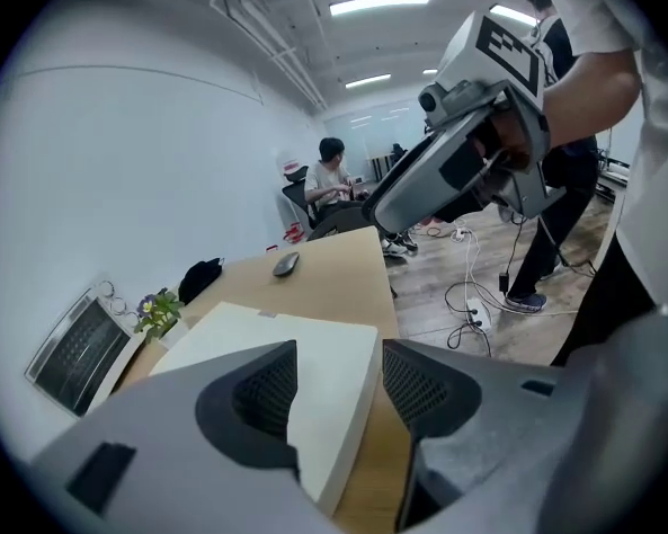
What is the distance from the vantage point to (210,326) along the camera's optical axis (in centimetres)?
25.4

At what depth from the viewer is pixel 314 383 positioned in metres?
0.138

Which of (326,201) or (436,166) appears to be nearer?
(436,166)

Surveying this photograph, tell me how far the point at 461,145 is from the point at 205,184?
1.390m

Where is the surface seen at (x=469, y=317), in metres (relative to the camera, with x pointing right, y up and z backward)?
(0.806, -0.310, -0.838)

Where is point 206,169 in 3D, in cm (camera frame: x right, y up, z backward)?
(-91.3, 68.2, -94.1)

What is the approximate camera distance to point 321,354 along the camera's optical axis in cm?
16.2

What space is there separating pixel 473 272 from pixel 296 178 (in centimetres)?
202.8

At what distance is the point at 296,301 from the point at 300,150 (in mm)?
3184

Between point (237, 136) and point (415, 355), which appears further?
point (237, 136)

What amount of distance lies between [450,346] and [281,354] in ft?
3.356

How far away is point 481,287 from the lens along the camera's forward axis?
37.20 inches

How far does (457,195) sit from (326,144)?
1559mm

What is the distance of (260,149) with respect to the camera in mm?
1583

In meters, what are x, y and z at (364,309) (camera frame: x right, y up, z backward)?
(0.048, -0.067, -0.262)

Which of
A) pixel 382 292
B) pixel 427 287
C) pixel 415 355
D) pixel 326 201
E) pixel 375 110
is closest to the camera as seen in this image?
pixel 415 355

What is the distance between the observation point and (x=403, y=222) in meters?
0.102

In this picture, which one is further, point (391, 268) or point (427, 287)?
point (391, 268)

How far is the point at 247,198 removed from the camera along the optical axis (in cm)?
135.8

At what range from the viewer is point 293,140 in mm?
2424

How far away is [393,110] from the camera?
11.232 ft

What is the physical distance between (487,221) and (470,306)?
1289mm

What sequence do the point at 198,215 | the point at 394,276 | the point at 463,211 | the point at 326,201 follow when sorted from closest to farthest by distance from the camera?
1. the point at 463,211
2. the point at 198,215
3. the point at 394,276
4. the point at 326,201
